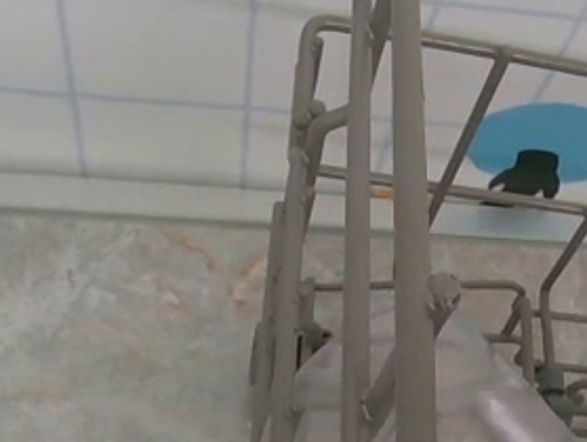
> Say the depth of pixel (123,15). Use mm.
366 mm
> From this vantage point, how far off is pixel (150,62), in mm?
385 mm
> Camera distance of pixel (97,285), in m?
0.378 m
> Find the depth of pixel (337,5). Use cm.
36.0 cm
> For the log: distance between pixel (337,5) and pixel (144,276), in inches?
5.8 in
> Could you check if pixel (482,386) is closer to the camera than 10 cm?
no
